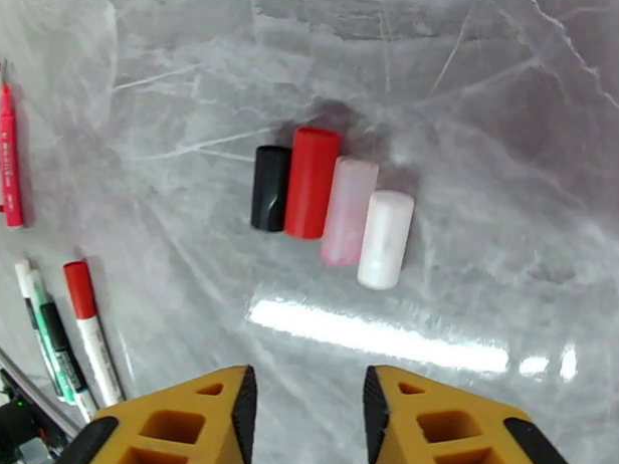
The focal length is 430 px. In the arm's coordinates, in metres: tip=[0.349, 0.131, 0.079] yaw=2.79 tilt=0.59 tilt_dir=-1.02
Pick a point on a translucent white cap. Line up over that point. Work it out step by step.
Translucent white cap: pixel (390, 213)
Going straight down, the gripper lands at: (402, 282)
Offset right in the image: about -0.003 m
Offset up in the image: about 0.029 m
Image right, in the arm's axes = (cos(yaw), sin(yaw)) = (cos(2.79), sin(2.79)) = (-0.939, 0.344)
Image up, in the arm's axes = (-sin(yaw), cos(yaw)) = (-0.344, -0.939)
Move = offset right * image right + offset up * image up = -0.003 * (-0.939, 0.344) + 0.029 * (-0.344, -0.939) = (-0.007, -0.028) m
Goal = tip + move = (0.349, 0.131) + (-0.007, -0.028) = (0.342, 0.103) m
Length of the move = sqrt((-0.007)^2 + (-0.028)^2) = 0.029 m
Lined up to begin with (within 0.02 m)? 0.029 >= 0.02, so no
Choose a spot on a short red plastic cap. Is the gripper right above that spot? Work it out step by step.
Short red plastic cap: pixel (76, 272)
Going straight down, the gripper lands at: (402, 282)
Offset right in the image: about -0.207 m
Offset up in the image: about -0.036 m (measured parallel to the ground, though from here the point appears above the landing spot)
Image right, in the arm's axes = (cos(yaw), sin(yaw)) = (cos(2.79), sin(2.79)) = (-0.939, 0.344)
Image up, in the arm's axes = (-sin(yaw), cos(yaw)) = (-0.344, -0.939)
Move = offset right * image right + offset up * image up = -0.207 * (-0.939, 0.344) + (-0.036) * (-0.344, -0.939) = (0.207, -0.037) m
Goal = tip + move = (0.349, 0.131) + (0.207, -0.037) = (0.556, 0.094) m
Length of the move = sqrt(0.207^2 + (-0.037)^2) = 0.210 m
Lined up (within 0.02 m)? 0.210 >= 0.02, so no
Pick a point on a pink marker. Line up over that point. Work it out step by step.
Pink marker: pixel (7, 130)
Going straight down, the gripper lands at: (402, 282)
Offset right in the image: about -0.311 m
Offset up in the image: about 0.061 m
Image right, in the arm's axes = (cos(yaw), sin(yaw)) = (cos(2.79), sin(2.79)) = (-0.939, 0.344)
Image up, in the arm's axes = (-sin(yaw), cos(yaw)) = (-0.344, -0.939)
Move = offset right * image right + offset up * image up = -0.311 * (-0.939, 0.344) + 0.061 * (-0.344, -0.939) = (0.271, -0.164) m
Goal = tip + move = (0.349, 0.131) + (0.271, -0.164) = (0.620, -0.033) m
Length of the move = sqrt(0.271^2 + (-0.164)^2) = 0.317 m
Lined up to begin with (within 0.02 m)? 0.317 >= 0.02, so no
